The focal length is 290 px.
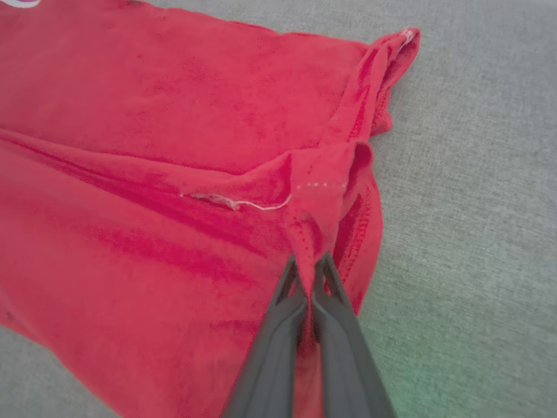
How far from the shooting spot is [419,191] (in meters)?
0.135

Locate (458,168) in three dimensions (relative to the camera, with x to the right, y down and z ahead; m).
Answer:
(0.090, -0.021, 0.136)

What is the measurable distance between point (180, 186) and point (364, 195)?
8.8cm

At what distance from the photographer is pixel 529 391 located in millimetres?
103

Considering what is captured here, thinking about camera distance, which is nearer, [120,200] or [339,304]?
[339,304]

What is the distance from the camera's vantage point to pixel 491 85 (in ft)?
0.497

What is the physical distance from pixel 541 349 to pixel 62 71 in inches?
11.92

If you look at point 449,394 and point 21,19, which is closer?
point 449,394

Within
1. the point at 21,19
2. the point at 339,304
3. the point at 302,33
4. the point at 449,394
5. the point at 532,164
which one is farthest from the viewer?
the point at 21,19

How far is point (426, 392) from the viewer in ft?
0.360

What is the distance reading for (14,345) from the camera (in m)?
0.151

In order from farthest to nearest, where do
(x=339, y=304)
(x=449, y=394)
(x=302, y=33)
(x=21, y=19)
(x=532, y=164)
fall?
(x=21, y=19) > (x=302, y=33) > (x=532, y=164) > (x=449, y=394) > (x=339, y=304)

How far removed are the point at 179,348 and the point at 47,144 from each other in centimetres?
13.7

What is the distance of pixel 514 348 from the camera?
4.26 inches

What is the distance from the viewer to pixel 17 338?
151 millimetres

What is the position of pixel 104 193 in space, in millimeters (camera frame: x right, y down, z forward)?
(-90, -8, 153)

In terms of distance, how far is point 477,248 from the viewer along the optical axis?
12.2cm

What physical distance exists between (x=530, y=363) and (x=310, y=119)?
0.147 meters

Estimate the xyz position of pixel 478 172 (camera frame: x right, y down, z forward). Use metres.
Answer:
(0.100, -0.018, 0.134)

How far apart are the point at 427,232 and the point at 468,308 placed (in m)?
0.036

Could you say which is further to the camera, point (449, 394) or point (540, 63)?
point (540, 63)

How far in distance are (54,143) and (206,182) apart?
0.099m

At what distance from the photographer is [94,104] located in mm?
176
